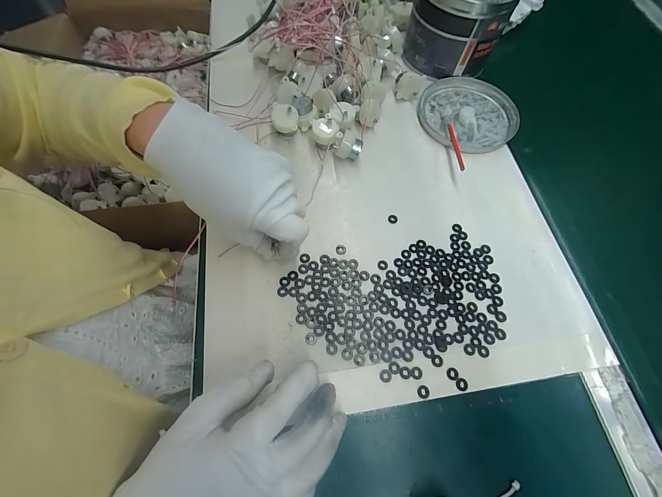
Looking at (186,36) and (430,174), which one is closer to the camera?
(430,174)

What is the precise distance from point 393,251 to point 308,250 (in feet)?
0.296

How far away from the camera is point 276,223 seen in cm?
23.7

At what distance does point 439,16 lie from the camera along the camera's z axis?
363 mm

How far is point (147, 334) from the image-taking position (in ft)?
0.845

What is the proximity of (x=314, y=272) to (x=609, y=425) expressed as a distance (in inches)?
11.51

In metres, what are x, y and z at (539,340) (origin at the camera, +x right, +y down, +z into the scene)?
(0.200, 0.088, 0.278)

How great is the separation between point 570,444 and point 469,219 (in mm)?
221

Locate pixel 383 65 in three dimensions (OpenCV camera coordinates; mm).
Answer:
(73, -252, 401)

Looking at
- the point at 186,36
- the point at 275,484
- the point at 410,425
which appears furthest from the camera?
the point at 186,36

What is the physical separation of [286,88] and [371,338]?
31.1 cm

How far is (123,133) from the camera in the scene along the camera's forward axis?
8.04 inches

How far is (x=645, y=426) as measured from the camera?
253 mm

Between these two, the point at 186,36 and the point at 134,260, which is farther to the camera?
the point at 186,36

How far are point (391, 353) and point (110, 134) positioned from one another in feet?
0.946

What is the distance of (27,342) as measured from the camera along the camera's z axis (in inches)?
6.48

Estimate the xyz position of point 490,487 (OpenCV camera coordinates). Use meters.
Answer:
(0.126, 0.189, 0.229)

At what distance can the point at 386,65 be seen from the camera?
0.411m

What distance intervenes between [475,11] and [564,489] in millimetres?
483

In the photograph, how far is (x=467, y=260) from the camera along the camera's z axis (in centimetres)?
31.0

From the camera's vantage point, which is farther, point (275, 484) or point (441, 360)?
point (441, 360)

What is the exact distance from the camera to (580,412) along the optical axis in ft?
0.841

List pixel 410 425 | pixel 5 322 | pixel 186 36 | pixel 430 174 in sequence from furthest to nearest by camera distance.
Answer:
1. pixel 186 36
2. pixel 430 174
3. pixel 410 425
4. pixel 5 322
